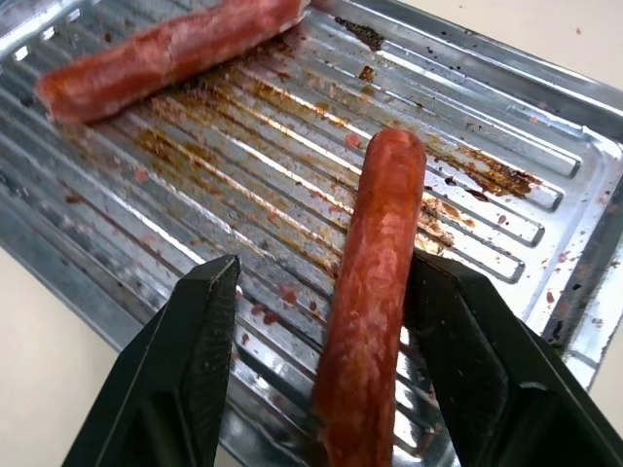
Q1. what's the real distance the sausage at (370, 302) to the point at (117, 103)
Reply in plain English.
A1. About 104 millimeters, straight-line.

Q2. Estimate how far from the lens the sausage at (370, 302) is. Reply in plain English.
A2. Maybe 87 millimeters.

Q3. nearer the camera? the point at (117, 103) or the point at (363, 312)
Reply in plain English.
A3. The nearer one is the point at (363, 312).

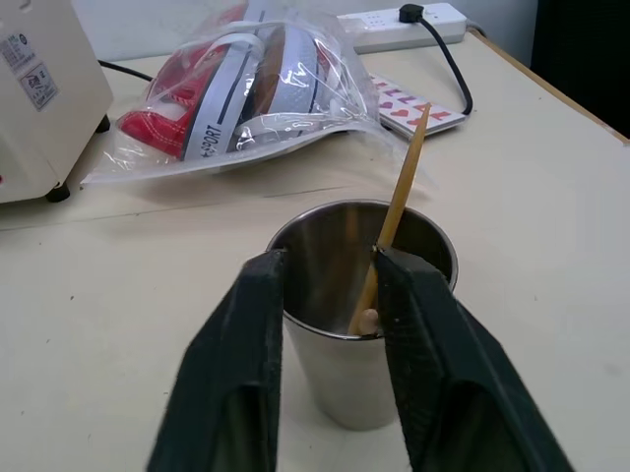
Q4. what's the real distance the point at (204, 44) to the wooden skewer at (403, 187)
Reply in plain English.
A4. About 281 millimeters, straight-line.

Q5. Estimate how far from the lens the wooden skewer at (403, 187) is. Reply in plain English.
A5. Maybe 135 millimeters.

Q6. nearer the camera? the point at (82, 58) or the point at (180, 110)
Reply in plain English.
A6. The nearer one is the point at (180, 110).

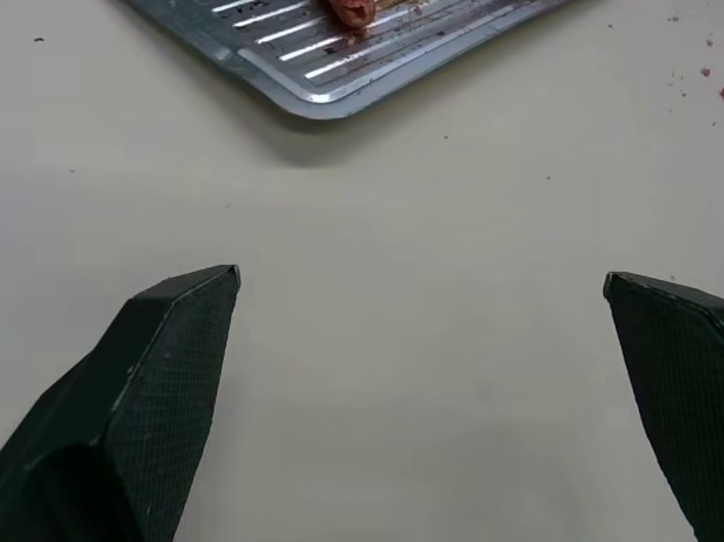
Q7. what's the real distance the point at (677, 11) to the tray at (195, 6)
Reply in plain English.
A7. About 227 millimeters, straight-line.

Q8. Estimate how far from the lens the point at (206, 95) is. Reply in plain English.
A8. Maybe 177 millimeters.

Q9. nearer the camera? the point at (677, 11) or the tray at (195, 6)
Reply in plain English.
A9. The nearer one is the tray at (195, 6).

